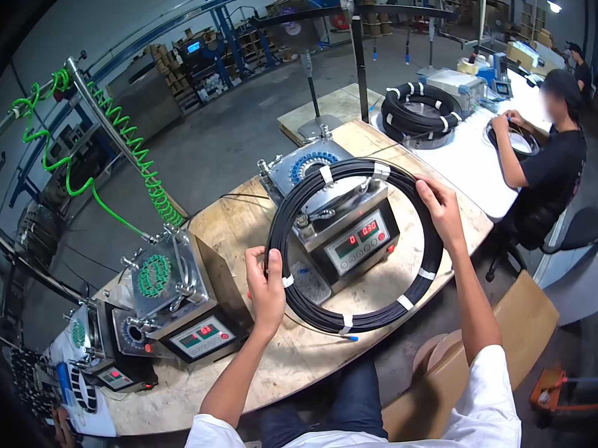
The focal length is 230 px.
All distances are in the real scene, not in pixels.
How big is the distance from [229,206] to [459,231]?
772 millimetres

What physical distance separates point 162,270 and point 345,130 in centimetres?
85.0

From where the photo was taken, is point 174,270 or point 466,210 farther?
point 466,210

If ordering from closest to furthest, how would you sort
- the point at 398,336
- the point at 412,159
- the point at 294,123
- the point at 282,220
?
the point at 282,220
the point at 412,159
the point at 398,336
the point at 294,123

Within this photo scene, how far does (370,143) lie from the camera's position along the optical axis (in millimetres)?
843

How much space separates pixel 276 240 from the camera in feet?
1.191

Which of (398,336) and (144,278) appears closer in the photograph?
(144,278)

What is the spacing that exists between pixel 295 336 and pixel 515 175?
0.926 meters

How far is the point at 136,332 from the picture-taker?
59.5 cm

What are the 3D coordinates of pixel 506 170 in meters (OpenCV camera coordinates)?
(0.781, -0.191, 0.584)

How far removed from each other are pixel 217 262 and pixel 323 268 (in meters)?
0.413

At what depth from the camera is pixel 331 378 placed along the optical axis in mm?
951

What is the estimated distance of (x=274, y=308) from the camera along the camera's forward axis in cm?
34.6

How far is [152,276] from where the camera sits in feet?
1.443

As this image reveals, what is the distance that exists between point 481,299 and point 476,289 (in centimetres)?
2.5

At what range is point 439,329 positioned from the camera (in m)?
1.042

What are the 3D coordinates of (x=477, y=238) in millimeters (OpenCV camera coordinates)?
(544, 56, 549)

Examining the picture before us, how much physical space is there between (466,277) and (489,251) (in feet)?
3.873

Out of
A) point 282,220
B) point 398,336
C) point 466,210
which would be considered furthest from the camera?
point 398,336

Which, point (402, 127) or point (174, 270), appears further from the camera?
point (402, 127)

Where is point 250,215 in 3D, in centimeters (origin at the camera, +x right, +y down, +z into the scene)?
(-17.6, -3.0, 81.6)

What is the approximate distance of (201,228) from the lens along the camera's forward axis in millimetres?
853

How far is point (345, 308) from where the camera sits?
57.3 cm
